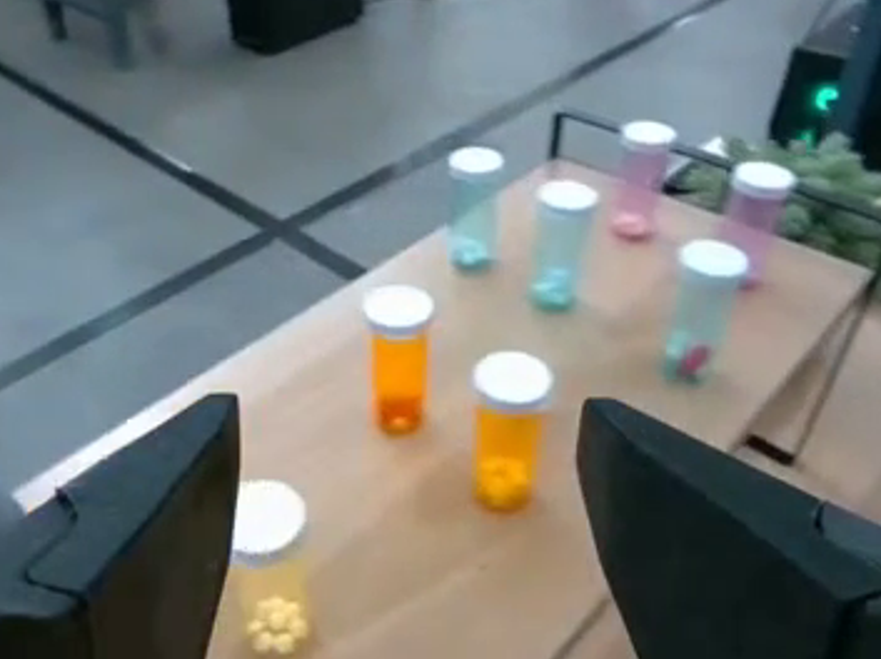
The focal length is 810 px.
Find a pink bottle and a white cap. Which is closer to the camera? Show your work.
Pink bottle: pixel (642, 136), depth ≈ 42.7 cm
White cap: pixel (510, 373), depth ≈ 28.2 cm
Compare the depths: 28.2 < 42.7
Closer to the camera: white cap
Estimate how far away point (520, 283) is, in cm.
42.5
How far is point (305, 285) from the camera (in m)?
2.079
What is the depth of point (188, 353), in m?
1.891
